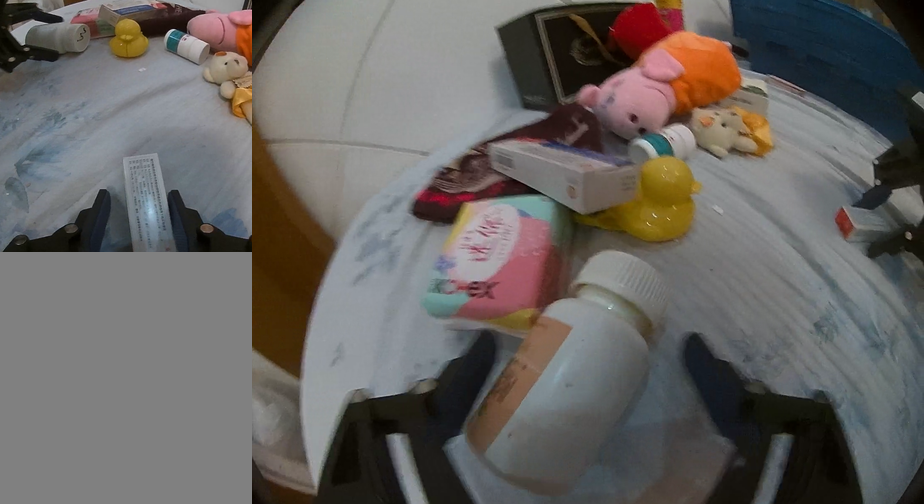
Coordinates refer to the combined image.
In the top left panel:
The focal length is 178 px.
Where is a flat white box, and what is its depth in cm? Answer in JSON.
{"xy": [147, 207], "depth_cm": 10.6}
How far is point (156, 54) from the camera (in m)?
0.222
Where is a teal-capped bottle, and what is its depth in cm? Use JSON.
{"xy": [186, 44], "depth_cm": 19.3}
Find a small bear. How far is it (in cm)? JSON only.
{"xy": [246, 86], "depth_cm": 15.5}
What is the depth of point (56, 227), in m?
0.112
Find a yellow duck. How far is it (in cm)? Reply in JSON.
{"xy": [128, 38], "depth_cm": 18.6}
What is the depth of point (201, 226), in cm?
7.6
